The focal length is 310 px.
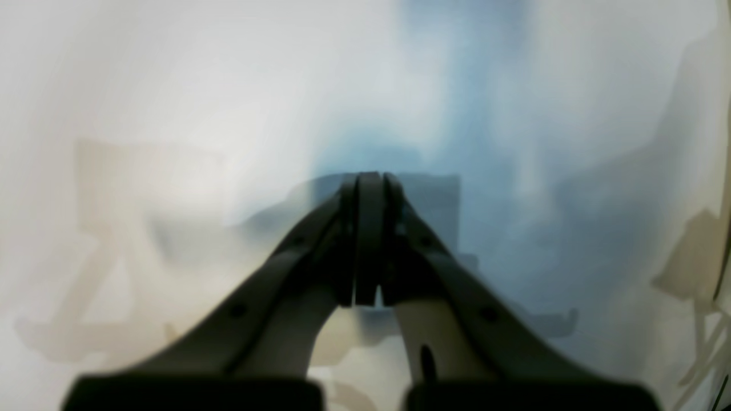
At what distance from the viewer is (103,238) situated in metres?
0.117

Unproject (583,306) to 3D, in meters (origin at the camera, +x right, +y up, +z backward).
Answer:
(0.102, -0.047, -0.148)

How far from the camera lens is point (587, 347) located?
0.510 feet

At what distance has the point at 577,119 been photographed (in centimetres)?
12.0

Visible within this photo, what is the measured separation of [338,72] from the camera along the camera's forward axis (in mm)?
108

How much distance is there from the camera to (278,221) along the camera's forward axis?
0.122 metres

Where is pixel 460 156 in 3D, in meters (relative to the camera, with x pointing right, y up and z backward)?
(0.034, 0.021, -0.121)

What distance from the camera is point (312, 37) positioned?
103mm

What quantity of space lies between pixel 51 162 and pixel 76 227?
2.5cm

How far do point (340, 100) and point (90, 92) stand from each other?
3.27 inches

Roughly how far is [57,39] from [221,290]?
10.0cm

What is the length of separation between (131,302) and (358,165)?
0.109 m

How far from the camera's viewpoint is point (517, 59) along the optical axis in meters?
0.111

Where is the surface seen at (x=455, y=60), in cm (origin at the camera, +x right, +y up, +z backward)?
(3.0, 5.3, -11.1)

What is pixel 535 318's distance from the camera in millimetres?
146

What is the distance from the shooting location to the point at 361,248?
9.3 cm

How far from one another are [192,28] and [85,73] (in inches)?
1.51

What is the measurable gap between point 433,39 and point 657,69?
3.53 inches
